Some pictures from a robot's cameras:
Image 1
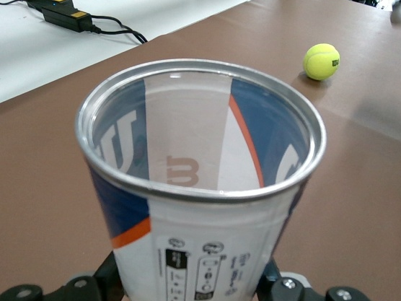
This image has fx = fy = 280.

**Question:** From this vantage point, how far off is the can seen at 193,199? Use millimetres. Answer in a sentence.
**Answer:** The can seen at 193,199 is at a depth of 73 mm.

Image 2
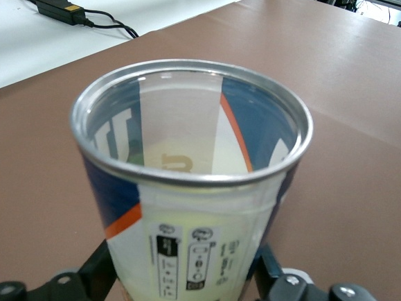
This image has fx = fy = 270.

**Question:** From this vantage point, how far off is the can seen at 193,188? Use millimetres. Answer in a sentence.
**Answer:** From where the picture was taken, the can seen at 193,188 is about 79 mm away.

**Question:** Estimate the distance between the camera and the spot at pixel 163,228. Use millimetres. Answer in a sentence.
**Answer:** The spot at pixel 163,228 has a depth from the camera of 89 mm.

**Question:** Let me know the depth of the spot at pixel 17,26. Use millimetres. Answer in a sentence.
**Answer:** Measured from the camera, the spot at pixel 17,26 is 592 mm away.

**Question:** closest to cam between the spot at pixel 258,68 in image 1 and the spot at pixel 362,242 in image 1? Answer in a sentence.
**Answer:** Measured from the camera, the closer of the spot at pixel 258,68 in image 1 and the spot at pixel 362,242 in image 1 is the spot at pixel 362,242 in image 1.

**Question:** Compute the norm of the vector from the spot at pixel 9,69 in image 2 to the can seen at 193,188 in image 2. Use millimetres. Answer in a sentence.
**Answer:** The real-world distance between the spot at pixel 9,69 in image 2 and the can seen at 193,188 in image 2 is approximately 535 mm.

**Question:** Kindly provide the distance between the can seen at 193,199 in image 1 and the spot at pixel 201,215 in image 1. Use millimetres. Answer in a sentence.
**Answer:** The 3D distance between the can seen at 193,199 in image 1 and the spot at pixel 201,215 in image 1 comes to 6 mm.

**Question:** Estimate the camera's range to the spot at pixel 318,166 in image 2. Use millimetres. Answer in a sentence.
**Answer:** The distance from the camera to the spot at pixel 318,166 in image 2 is 385 mm.

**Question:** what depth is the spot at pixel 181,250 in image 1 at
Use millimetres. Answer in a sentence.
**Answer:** From the look of it, the spot at pixel 181,250 in image 1 is 85 mm from the camera.

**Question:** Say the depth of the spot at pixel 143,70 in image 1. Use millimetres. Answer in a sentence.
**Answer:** The distance between the lens and the spot at pixel 143,70 in image 1 is 124 mm.

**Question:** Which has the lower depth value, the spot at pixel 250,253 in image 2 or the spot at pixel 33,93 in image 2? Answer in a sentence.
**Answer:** Of the spot at pixel 33,93 in image 2 and the spot at pixel 250,253 in image 2, the one nearer the lens is the spot at pixel 250,253 in image 2.

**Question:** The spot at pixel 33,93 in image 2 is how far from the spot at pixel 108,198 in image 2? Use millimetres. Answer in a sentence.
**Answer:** The distance separating the spot at pixel 108,198 in image 2 and the spot at pixel 33,93 in image 2 is roughly 416 mm.

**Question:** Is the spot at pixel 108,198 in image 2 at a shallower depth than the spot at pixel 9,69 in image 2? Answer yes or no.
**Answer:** yes

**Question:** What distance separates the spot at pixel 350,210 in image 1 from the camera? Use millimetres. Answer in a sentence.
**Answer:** From the lens, the spot at pixel 350,210 in image 1 is about 326 mm away.

